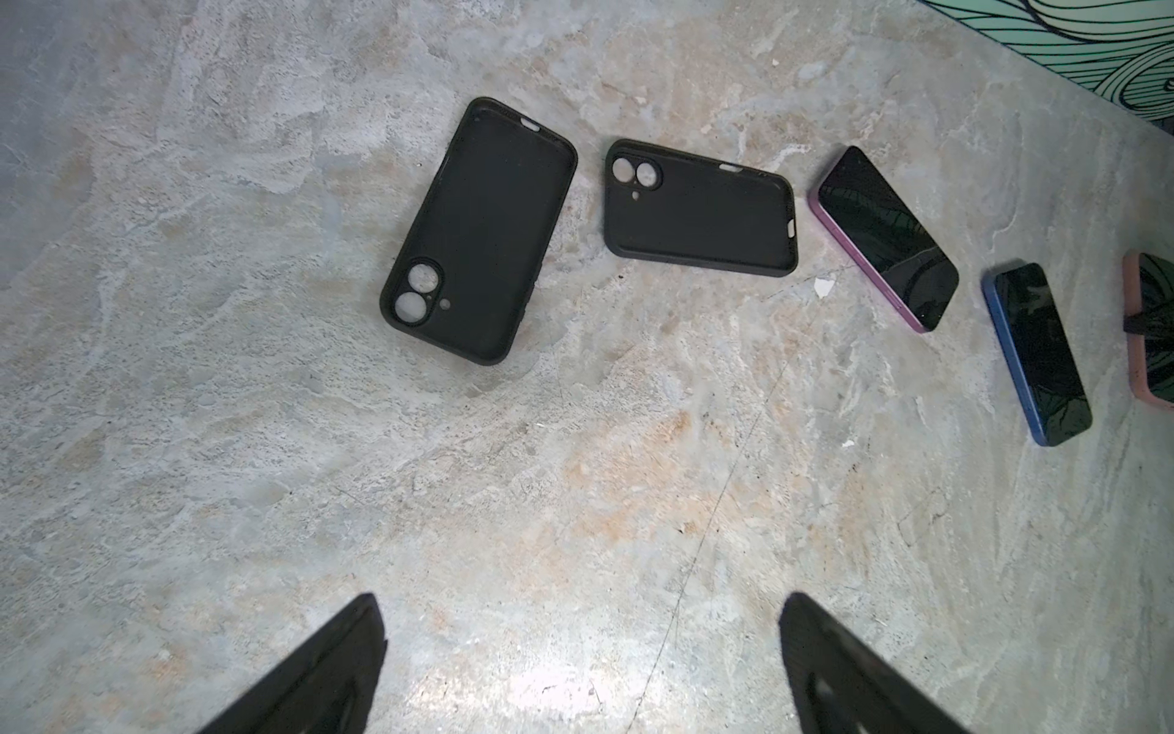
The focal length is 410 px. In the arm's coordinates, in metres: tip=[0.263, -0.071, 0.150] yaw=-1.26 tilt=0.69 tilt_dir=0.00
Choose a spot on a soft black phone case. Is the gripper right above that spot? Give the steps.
Soft black phone case: at (479, 229)
Spot straight below the gripper: (511, 524)
Error right in the picture ≈ -0.025 m
Error up in the picture ≈ 0.162 m
Picture right, in the arm's axes = (cos(yaw), sin(yaw)) = (cos(-1.26), sin(-1.26)) = (0.306, -0.952)
Picture up, in the arm's axes = (-sin(yaw), cos(yaw)) = (0.952, 0.306)
Move = error right * picture right + error up * picture up = -0.025 * (0.306, -0.952) + 0.162 * (0.952, 0.306) = (0.147, 0.073) m
Goal = tip + move = (0.263, -0.071) + (0.147, 0.073) = (0.410, 0.002) m
Distance to move = sqrt(0.147^2 + 0.073^2) = 0.164 m
Lined up (within 0.02 m)? 0.164 >= 0.02, so no
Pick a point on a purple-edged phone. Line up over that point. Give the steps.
Purple-edged phone: at (885, 238)
Spot straight below the gripper: (511, 524)
Error right in the picture ≈ 0.292 m
Error up in the picture ≈ 0.196 m
Picture right, in the arm's axes = (cos(yaw), sin(yaw)) = (cos(-1.26), sin(-1.26)) = (0.306, -0.952)
Picture up, in the arm's axes = (-sin(yaw), cos(yaw)) = (0.952, 0.306)
Move = error right * picture right + error up * picture up = 0.292 * (0.306, -0.952) + 0.196 * (0.952, 0.306) = (0.276, -0.218) m
Goal = tip + move = (0.263, -0.071) + (0.276, -0.218) = (0.539, -0.289) m
Distance to move = sqrt(0.276^2 + (-0.218)^2) = 0.352 m
Lined up to begin with (within 0.02 m)? 0.352 >= 0.02, so no
